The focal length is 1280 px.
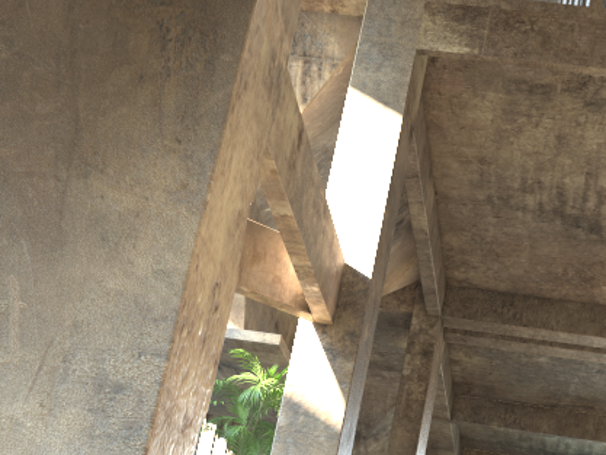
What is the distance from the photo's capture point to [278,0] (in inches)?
225

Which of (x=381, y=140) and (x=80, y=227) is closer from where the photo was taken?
(x=80, y=227)

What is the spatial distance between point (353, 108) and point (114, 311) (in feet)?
27.9

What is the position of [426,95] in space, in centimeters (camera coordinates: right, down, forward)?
(145, -152, 1521)

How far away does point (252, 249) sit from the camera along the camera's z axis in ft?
39.1

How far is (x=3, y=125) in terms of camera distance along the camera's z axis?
5306mm

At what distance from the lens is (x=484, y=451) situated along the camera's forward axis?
1105 inches

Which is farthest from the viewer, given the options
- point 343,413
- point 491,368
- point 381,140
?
point 491,368

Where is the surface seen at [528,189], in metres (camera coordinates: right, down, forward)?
(2.94, -0.50, 16.72)

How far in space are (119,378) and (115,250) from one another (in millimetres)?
520

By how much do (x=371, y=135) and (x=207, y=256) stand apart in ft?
26.4

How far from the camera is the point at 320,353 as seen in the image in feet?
39.5

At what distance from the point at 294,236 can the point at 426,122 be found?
18.6ft

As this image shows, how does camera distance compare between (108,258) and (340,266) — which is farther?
(340,266)

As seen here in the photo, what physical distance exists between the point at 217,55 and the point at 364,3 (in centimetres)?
879

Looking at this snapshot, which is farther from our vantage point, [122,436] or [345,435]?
[345,435]

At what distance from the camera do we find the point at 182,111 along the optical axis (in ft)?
17.1

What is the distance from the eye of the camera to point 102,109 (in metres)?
5.27

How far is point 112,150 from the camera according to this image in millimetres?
5178

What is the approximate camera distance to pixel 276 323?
16.6m

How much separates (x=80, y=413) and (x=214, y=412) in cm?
1294

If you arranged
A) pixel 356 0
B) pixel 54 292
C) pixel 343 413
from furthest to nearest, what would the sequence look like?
pixel 356 0, pixel 343 413, pixel 54 292

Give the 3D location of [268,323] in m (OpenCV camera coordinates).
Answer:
(-0.44, 1.21, 16.18)
